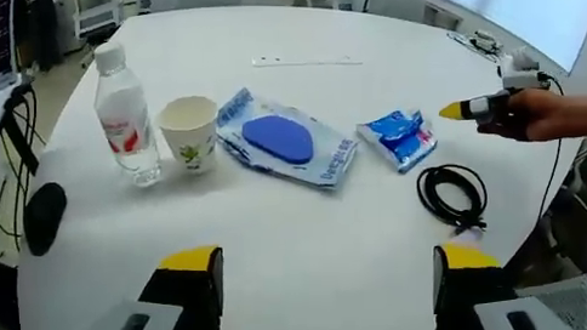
Give your best guess for how wide the blue wipes pack at [400, 136] is. I need it in cm.
Answer: 9.7
Guess how far the white paper cup is from the lens. I need it in cm.
Answer: 27.1
Between the blue wipes pack at [400, 136] and the bottle, which is nearer the lens?
Answer: bottle
